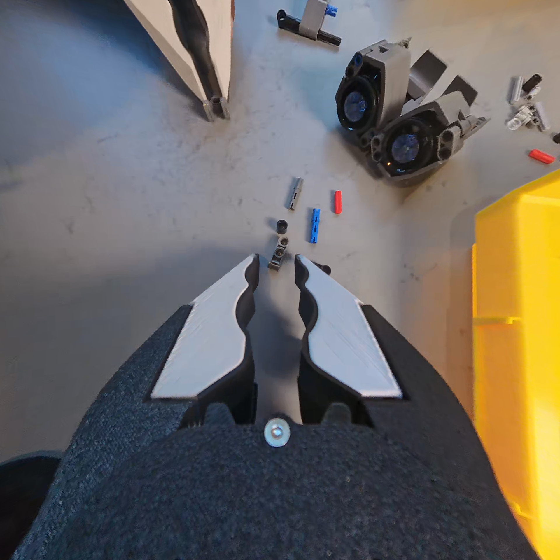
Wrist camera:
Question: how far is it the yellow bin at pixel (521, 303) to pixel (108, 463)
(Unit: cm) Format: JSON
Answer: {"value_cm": 15.8}

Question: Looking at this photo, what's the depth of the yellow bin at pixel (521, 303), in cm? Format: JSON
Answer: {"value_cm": 10.6}

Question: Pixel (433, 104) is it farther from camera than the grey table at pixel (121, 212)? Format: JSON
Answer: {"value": false}

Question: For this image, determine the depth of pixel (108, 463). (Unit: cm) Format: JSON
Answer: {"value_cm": 5.0}

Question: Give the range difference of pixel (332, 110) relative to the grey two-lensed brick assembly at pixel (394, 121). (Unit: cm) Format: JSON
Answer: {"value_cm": 3.8}

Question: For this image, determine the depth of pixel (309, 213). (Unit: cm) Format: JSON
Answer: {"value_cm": 16.7}

